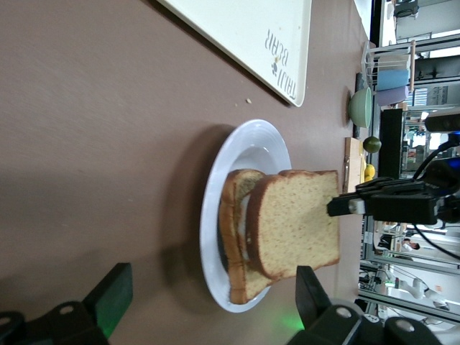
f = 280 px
How far is the bread at (291, 231) in front of your fingers, counting only the gripper's forward direction (centimeters)? Digits only.
13.6
Quick one: lateral offset from the jaws to the bread at (291, 231) (centimeters)?
right: 7.4
What is the distance that the fingertips are from the plate at (254, 146) (centimeters)? Digits only.
19.0
